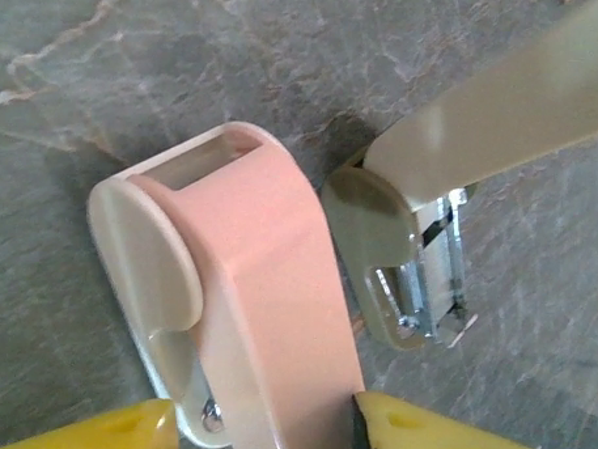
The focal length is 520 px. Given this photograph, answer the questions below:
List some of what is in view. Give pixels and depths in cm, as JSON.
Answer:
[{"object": "metal channel", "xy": [429, 289], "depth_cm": 13.2}, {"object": "pink cover", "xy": [266, 296], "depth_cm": 7.1}]

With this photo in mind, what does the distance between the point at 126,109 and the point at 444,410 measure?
153 mm

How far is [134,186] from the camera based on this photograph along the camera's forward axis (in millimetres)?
70

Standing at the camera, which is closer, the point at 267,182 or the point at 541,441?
the point at 267,182

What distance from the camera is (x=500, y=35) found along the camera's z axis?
0.161 m

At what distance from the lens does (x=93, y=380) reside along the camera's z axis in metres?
0.094

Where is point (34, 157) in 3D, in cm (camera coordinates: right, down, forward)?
(-4.3, -1.1, 7.9)

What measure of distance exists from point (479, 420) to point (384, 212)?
0.136 metres

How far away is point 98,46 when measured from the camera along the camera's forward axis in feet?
0.272

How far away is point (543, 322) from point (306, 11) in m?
0.178

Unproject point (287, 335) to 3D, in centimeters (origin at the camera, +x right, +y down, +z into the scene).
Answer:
(-0.2, 1.6, 7.5)

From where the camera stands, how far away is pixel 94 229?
8.5cm

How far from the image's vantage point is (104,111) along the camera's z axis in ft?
0.281

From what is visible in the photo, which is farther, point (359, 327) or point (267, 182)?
point (359, 327)

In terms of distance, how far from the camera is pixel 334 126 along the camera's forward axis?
0.402ft

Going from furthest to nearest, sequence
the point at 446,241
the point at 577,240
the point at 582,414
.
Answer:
the point at 582,414, the point at 577,240, the point at 446,241

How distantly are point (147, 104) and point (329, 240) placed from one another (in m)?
0.041

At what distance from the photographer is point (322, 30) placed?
4.49 inches
